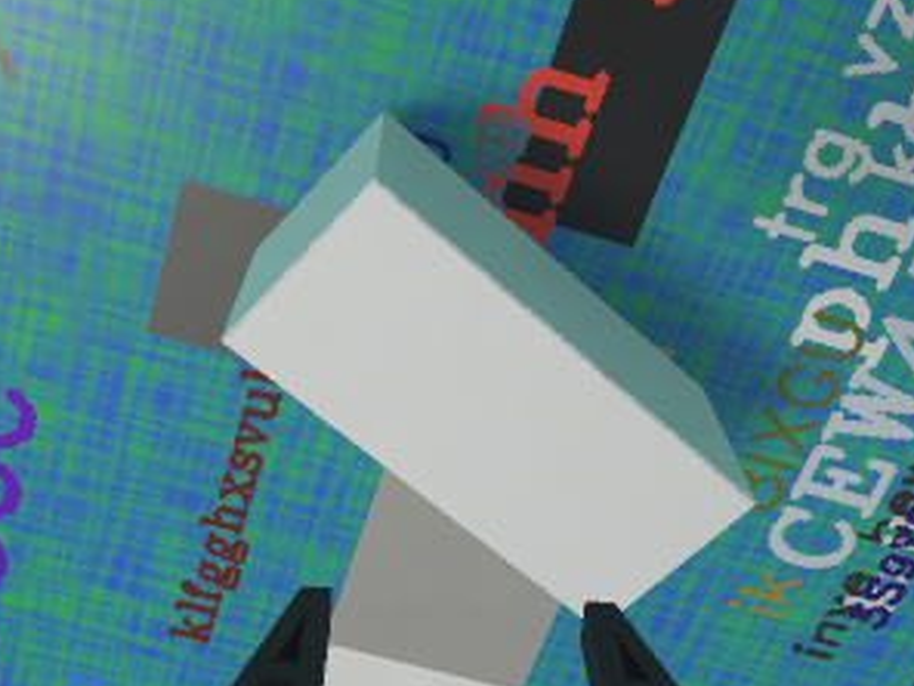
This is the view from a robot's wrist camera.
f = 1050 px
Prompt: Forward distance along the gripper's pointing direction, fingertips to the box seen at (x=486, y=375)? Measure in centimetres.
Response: 10.1 centimetres.

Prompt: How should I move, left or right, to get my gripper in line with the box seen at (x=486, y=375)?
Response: Right, no doubt.

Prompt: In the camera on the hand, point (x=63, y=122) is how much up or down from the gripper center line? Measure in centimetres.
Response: Around 3.5 centimetres up, I think.

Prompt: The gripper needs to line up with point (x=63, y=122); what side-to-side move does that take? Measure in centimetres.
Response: I'd say 10.2 centimetres to the left.

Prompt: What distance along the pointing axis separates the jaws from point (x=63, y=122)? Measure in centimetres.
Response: 15.5 centimetres more.

